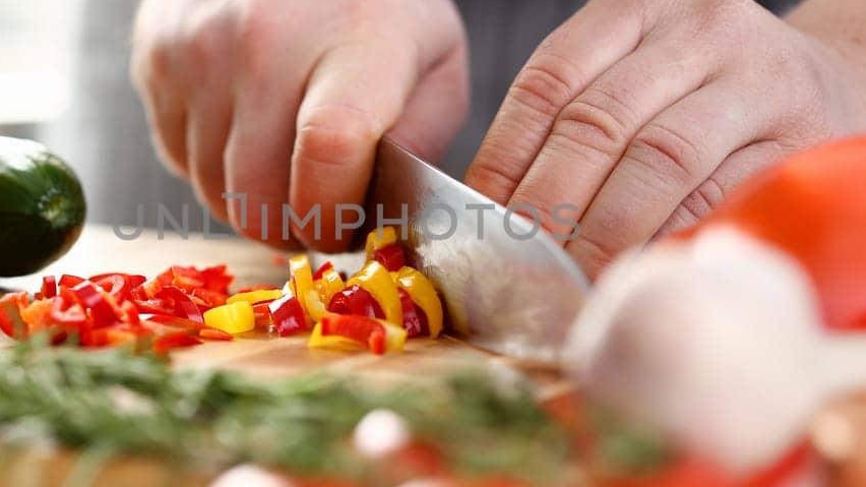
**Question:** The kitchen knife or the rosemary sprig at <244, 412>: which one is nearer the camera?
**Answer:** the rosemary sprig

